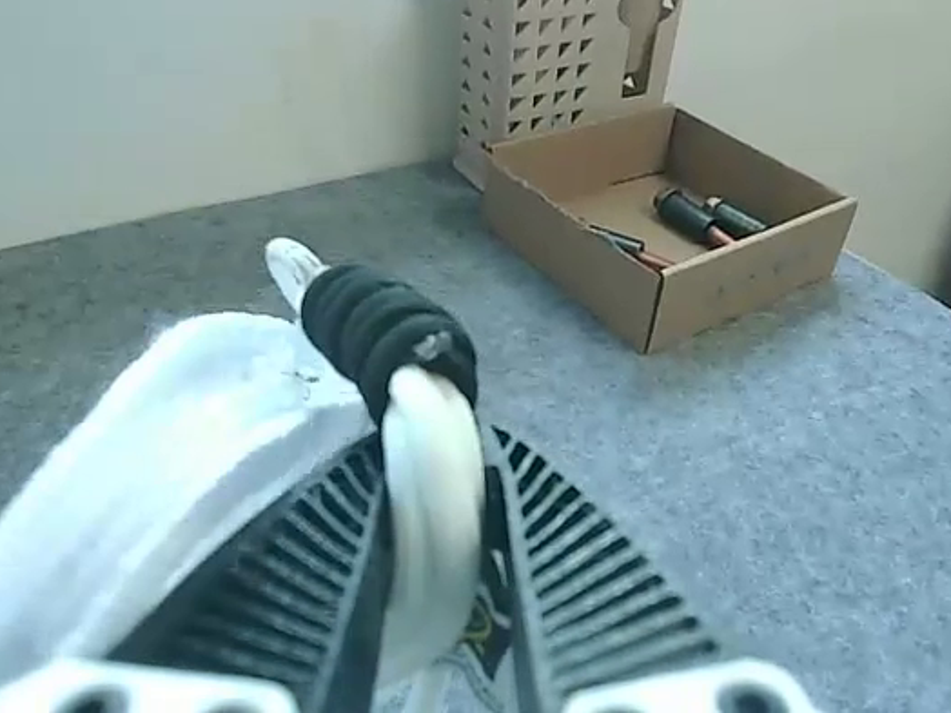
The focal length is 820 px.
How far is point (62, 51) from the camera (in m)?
0.45
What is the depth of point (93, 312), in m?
0.45
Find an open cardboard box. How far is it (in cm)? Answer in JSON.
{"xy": [757, 267], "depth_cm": 49.9}
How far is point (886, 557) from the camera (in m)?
0.37
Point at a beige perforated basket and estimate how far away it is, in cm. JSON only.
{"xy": [567, 42], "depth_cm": 57.0}
